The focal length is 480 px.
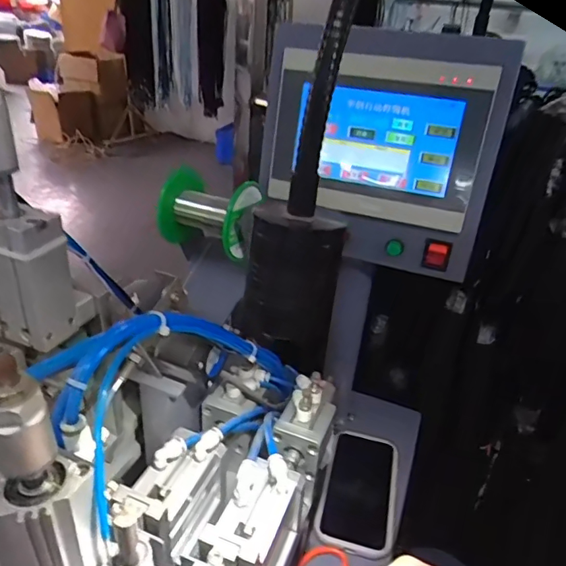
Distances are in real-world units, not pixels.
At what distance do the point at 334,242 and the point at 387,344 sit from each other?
0.883 feet

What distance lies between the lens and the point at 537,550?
2.711ft

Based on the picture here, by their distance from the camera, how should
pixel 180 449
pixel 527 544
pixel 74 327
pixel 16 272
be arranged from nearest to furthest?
pixel 16 272 → pixel 74 327 → pixel 180 449 → pixel 527 544

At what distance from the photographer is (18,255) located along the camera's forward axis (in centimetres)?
29.3

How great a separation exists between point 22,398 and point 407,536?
0.87 metres

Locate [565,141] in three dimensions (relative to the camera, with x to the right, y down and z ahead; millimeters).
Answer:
(310, -156, 533)

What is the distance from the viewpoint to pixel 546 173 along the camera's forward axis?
0.56 metres

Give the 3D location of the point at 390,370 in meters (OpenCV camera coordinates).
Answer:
(0.162, 0.132, 0.731)

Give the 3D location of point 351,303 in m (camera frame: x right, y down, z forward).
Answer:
(0.081, 0.024, 0.569)

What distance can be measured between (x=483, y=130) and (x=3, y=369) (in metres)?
0.41

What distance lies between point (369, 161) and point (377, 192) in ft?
0.10

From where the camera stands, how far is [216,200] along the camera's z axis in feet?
1.40

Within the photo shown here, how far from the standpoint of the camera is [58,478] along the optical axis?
0.24m

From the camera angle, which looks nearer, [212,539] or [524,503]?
[212,539]

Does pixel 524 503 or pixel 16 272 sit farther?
pixel 524 503

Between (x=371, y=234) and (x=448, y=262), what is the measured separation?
80 mm

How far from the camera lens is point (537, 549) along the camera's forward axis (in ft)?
2.71

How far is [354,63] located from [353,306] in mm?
262

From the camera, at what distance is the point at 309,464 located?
44.0 cm

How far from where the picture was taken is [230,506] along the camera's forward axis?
1.171ft

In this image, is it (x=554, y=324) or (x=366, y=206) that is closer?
(x=366, y=206)

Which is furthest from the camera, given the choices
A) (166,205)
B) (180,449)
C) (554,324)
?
(554,324)

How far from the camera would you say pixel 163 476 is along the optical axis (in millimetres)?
378
